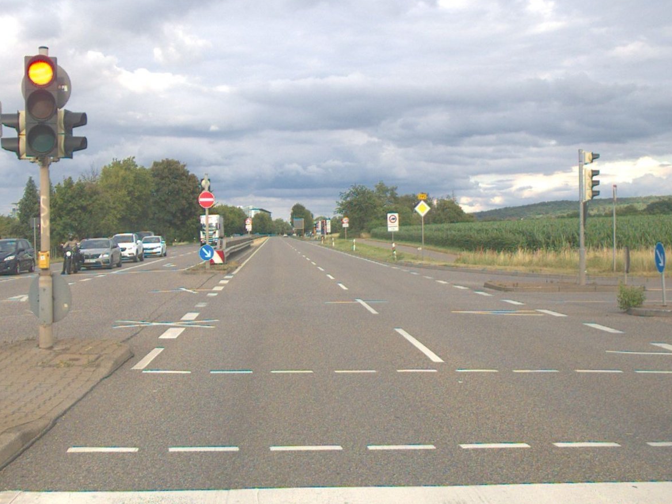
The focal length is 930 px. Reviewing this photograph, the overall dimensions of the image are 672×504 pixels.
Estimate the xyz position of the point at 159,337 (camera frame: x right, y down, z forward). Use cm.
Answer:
(-264, 121, 1378)

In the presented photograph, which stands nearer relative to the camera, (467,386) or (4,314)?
(467,386)

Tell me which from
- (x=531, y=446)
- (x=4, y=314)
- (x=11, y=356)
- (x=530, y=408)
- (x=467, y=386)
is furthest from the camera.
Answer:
(x=4, y=314)

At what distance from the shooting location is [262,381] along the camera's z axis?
32.5ft

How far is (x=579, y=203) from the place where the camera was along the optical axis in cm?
2663

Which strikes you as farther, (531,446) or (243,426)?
(243,426)

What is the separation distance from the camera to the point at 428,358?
37.8 ft

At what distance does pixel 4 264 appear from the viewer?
133 ft

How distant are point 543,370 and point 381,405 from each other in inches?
122

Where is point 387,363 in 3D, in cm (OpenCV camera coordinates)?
(61, 127, 1115)

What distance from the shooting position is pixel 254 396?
8.83m

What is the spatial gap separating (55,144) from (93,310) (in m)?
8.83

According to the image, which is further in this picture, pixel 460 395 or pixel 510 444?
pixel 460 395

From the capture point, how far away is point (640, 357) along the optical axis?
12062 mm

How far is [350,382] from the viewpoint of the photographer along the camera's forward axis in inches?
385

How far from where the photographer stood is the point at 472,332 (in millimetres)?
14908

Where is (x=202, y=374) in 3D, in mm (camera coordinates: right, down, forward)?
(-1461, 1270, 10121)

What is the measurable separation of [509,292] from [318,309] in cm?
806

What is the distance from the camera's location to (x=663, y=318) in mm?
17768

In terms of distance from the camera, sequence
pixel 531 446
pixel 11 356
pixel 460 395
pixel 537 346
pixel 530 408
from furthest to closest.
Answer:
1. pixel 537 346
2. pixel 11 356
3. pixel 460 395
4. pixel 530 408
5. pixel 531 446

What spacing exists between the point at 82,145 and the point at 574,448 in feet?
22.4

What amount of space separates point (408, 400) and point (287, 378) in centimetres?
175

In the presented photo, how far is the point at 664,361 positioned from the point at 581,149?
15.9 m
